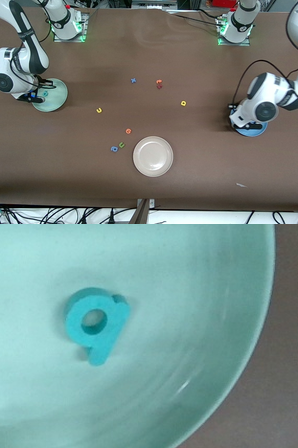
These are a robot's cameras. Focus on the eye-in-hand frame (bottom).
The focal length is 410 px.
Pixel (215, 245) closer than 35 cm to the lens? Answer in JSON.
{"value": true}

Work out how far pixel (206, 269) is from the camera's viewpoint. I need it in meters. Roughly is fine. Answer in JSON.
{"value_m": 0.16}

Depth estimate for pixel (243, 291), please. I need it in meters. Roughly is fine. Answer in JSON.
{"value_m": 0.16}

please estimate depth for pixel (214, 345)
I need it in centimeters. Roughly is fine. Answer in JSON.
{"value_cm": 17}

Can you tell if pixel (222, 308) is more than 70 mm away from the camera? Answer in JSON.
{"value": true}

